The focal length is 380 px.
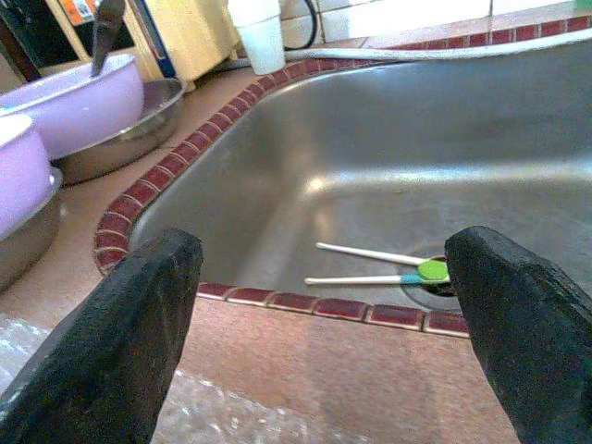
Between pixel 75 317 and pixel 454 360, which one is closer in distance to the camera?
pixel 75 317

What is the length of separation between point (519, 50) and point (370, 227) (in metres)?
0.215

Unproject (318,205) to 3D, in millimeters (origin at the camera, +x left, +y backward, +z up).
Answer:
(-27, -458, 15)

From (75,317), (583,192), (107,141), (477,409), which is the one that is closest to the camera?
(75,317)

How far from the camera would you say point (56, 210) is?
0.234 m

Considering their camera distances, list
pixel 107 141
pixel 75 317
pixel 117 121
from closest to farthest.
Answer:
pixel 75 317 < pixel 107 141 < pixel 117 121

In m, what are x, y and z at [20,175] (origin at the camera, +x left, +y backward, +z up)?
(0.147, -0.198, 0.023)

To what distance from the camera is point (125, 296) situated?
6.5 cm

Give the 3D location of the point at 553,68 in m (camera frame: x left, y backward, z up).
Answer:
(-0.229, -0.330, 0.133)

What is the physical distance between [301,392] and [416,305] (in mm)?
238

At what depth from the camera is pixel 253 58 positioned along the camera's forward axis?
0.420 metres

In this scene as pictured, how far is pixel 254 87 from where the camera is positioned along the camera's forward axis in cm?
40.9

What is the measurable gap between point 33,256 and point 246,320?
14.6 centimetres

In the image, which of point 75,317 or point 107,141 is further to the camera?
point 107,141

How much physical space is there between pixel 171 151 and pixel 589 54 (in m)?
0.362

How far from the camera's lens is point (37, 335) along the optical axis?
6.48 inches

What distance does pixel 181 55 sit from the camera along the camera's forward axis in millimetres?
390

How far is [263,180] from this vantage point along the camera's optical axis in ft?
1.329

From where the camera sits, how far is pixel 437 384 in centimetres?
10.7

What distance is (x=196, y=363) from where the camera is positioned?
13.2cm

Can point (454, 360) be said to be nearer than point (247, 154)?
Yes

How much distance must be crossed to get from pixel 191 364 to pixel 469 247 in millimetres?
101

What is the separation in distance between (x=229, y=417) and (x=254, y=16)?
38.5 centimetres
